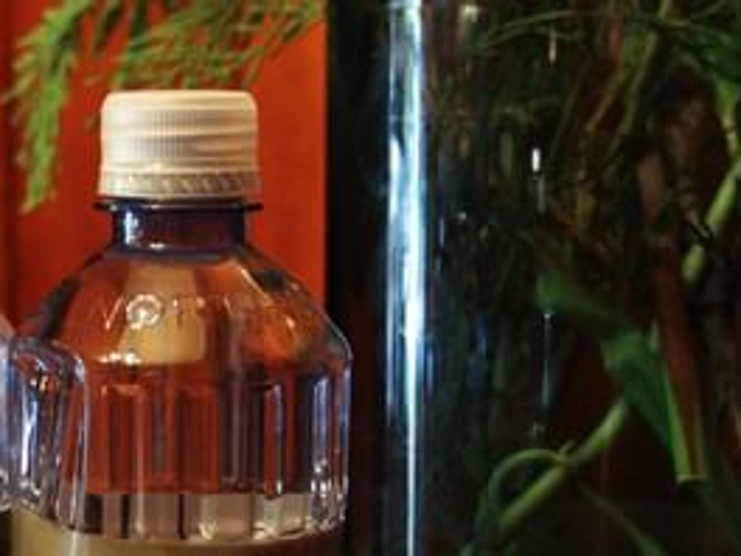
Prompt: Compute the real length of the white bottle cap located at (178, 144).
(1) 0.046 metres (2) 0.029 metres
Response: 2

